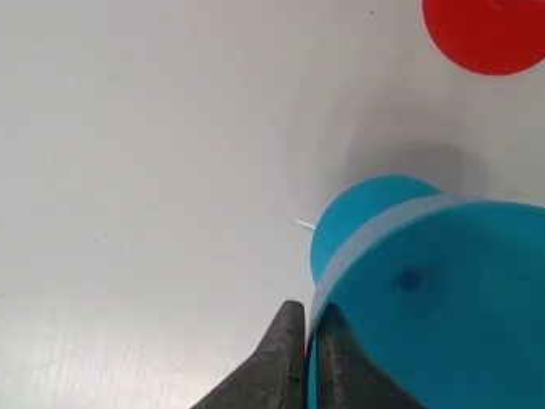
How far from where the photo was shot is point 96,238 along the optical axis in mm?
344

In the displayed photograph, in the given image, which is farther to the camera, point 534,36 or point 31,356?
point 31,356

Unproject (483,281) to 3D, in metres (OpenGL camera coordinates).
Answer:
(0.058, -0.021, -0.166)

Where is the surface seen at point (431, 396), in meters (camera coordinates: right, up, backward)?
(0.043, -0.051, -0.162)

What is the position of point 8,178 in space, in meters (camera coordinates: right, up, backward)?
(-0.142, 0.013, -0.351)

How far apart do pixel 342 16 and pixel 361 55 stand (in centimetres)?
2.2

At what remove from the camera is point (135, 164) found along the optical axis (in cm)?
34.1

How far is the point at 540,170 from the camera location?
1.026ft

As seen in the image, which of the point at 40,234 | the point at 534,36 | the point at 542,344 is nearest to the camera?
the point at 542,344

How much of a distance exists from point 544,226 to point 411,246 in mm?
36

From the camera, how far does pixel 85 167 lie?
345 mm

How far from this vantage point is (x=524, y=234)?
155 mm

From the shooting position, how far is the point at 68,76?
1.135 ft

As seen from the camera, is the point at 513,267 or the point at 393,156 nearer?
the point at 513,267

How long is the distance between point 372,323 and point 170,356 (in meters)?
0.20

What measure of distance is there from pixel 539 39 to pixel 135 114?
0.696 feet

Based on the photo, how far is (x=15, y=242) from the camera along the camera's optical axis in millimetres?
350

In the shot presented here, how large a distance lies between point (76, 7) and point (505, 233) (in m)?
0.27

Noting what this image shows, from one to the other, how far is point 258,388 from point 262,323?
0.800ft

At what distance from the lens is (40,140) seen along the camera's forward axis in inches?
13.70

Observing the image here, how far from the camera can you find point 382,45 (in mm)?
323

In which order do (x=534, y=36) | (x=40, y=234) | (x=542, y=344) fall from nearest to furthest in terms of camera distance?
1. (x=542, y=344)
2. (x=534, y=36)
3. (x=40, y=234)
